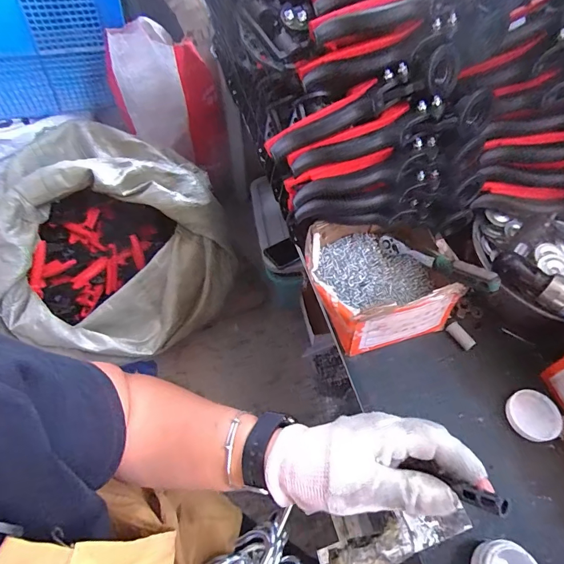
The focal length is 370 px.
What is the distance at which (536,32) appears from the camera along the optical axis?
0.361m

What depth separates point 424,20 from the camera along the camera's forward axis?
0.351 metres

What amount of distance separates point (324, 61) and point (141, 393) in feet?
1.263

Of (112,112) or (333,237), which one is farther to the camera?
(112,112)

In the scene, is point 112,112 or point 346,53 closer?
point 346,53

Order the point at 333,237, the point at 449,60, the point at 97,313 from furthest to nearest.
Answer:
the point at 97,313 > the point at 333,237 > the point at 449,60

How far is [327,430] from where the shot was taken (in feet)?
0.895

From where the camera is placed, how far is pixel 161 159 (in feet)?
2.730

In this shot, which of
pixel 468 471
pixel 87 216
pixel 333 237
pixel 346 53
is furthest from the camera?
pixel 87 216

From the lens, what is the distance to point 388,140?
0.363 meters

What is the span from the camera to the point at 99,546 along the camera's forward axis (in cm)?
22.7

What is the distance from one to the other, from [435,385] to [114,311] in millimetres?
636

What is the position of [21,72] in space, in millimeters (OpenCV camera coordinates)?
(-546, -441, 788)

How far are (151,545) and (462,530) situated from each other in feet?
0.844

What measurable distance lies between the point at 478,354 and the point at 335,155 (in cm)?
27.7

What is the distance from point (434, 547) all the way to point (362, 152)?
37.0 cm

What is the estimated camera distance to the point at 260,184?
105.4 cm

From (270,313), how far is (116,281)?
39.8 cm

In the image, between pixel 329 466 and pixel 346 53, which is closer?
pixel 329 466

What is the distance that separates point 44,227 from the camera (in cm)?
82.8

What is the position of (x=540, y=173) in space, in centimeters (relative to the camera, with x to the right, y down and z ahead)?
(28.6, -12.0, 39.7)

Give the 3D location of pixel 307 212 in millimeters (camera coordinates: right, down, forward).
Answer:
(28, -77, 404)

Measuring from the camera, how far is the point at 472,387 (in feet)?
1.306
